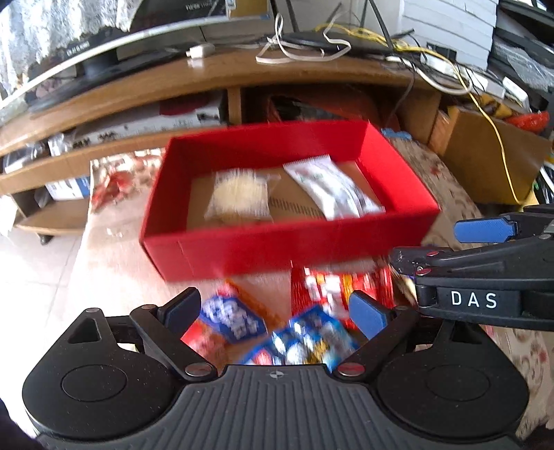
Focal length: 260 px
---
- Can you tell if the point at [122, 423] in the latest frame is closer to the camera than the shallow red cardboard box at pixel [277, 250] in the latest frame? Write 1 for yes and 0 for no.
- 1
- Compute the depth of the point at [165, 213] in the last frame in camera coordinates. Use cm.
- approx. 24.7 centimetres
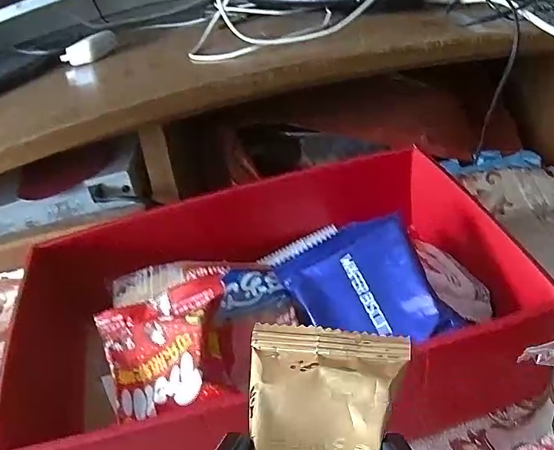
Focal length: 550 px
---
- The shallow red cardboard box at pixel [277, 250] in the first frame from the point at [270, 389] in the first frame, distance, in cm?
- approx. 17.0 centimetres
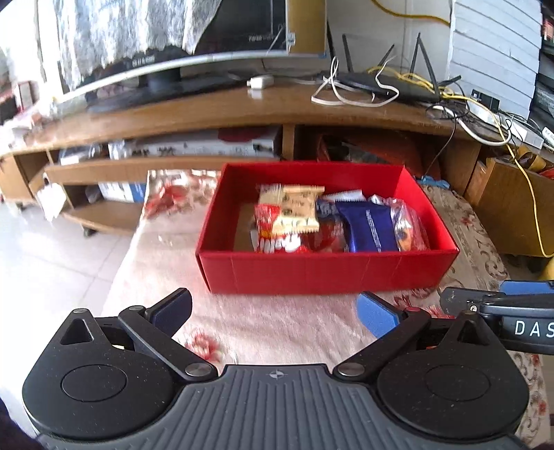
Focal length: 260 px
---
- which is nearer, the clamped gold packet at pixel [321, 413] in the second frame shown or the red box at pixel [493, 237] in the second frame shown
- the clamped gold packet
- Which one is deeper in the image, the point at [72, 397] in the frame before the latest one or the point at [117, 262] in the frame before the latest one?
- the point at [117, 262] in the frame before the latest one
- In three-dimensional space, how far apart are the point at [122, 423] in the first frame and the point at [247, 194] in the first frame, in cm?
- approx. 24.3 centimetres
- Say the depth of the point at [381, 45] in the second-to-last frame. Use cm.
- approx. 40.8 centimetres
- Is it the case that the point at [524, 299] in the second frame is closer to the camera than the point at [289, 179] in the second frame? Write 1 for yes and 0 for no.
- 1
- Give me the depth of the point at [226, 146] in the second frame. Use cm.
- approx. 48.0 centimetres
